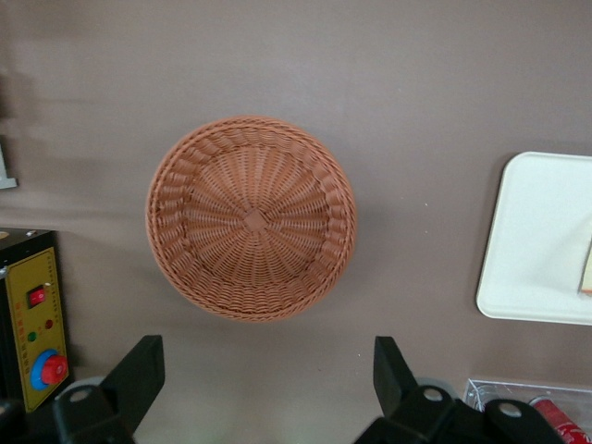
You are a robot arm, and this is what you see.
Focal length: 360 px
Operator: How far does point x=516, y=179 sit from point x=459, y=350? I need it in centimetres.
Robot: Just about 29.4 centimetres.
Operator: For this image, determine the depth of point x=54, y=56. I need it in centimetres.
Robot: I'd say 50.2 centimetres.
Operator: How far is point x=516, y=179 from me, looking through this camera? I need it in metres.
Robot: Roughly 0.533 metres.
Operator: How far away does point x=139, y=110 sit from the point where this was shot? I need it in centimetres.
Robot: Depth: 51.8 centimetres.
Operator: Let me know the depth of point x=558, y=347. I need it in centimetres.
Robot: I'd estimate 60.4 centimetres.
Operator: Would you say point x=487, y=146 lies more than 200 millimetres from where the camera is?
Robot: Yep.
